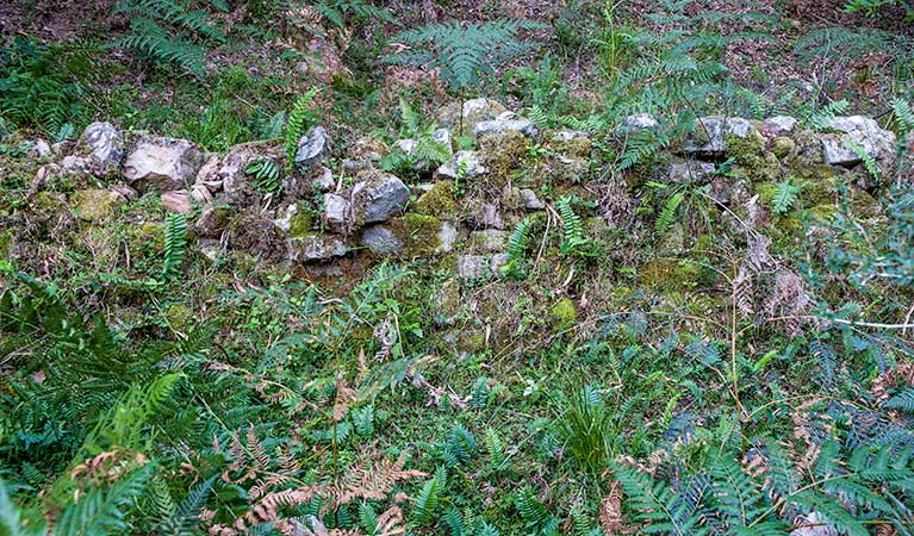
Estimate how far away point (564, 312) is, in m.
3.424
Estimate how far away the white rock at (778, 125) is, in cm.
403.5
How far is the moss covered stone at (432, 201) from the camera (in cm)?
364.0
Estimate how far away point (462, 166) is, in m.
3.719
